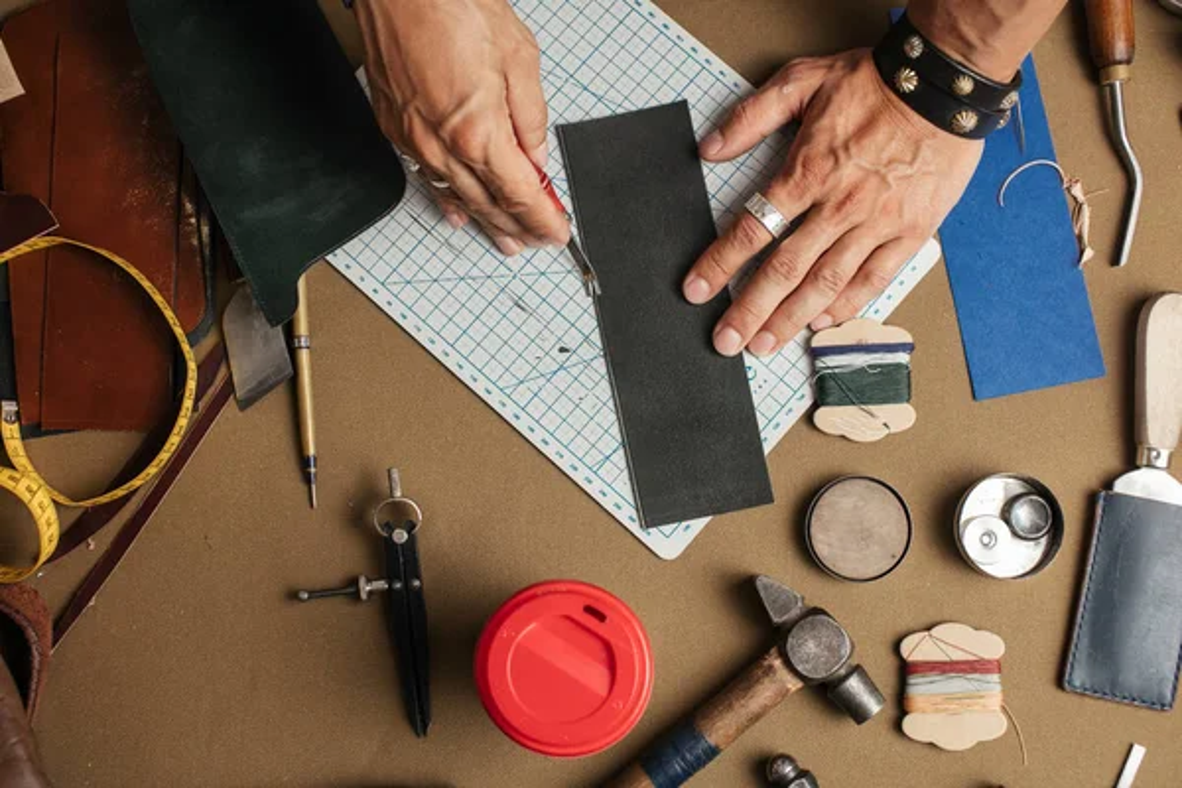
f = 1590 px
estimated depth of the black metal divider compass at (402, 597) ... 0.798 m
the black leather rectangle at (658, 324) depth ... 0.821 m
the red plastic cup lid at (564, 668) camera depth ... 0.725 m
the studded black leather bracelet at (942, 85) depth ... 0.800 m
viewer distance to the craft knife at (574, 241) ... 0.815 m
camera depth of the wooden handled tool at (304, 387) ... 0.811 m
